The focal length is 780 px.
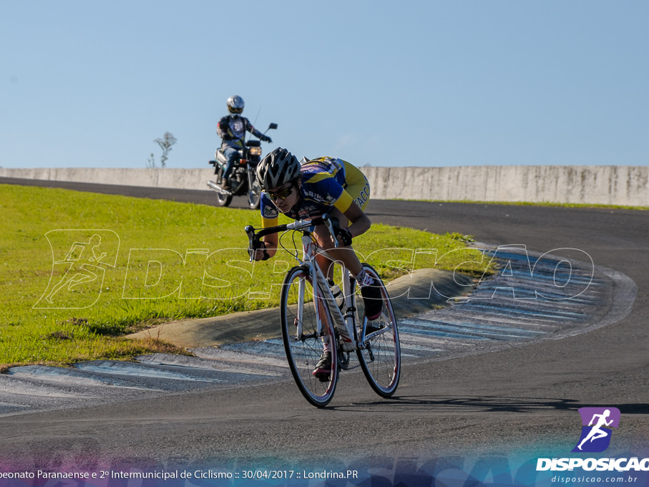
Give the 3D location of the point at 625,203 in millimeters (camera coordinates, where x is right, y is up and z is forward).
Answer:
(9378, 1240, 24568)

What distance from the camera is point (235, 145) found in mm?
18895

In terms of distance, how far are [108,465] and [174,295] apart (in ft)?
19.4

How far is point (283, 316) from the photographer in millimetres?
5620

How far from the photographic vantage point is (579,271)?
1301 cm

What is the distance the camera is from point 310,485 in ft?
12.8

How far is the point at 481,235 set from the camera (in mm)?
16246

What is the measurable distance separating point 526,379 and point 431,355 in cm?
147

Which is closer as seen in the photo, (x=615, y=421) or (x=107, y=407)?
(x=615, y=421)

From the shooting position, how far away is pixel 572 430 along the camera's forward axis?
4685mm

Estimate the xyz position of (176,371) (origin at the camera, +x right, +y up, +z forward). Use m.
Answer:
(-1.41, -1.21, 7.39)

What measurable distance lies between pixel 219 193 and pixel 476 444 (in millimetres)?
16835

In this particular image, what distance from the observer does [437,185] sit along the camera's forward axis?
30069 millimetres

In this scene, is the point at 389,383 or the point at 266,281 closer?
the point at 389,383

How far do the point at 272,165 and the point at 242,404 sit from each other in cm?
188

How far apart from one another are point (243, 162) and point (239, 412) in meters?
13.3

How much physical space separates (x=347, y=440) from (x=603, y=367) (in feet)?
11.7

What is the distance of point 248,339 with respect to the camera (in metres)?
8.60

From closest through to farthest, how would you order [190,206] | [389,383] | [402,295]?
[389,383]
[402,295]
[190,206]

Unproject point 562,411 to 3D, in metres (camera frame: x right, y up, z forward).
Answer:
(1.63, -1.15, 5.40)

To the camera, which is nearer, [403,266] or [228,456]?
[228,456]

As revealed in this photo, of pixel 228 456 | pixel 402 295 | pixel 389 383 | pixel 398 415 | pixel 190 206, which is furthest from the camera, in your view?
pixel 190 206

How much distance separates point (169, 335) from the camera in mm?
8380
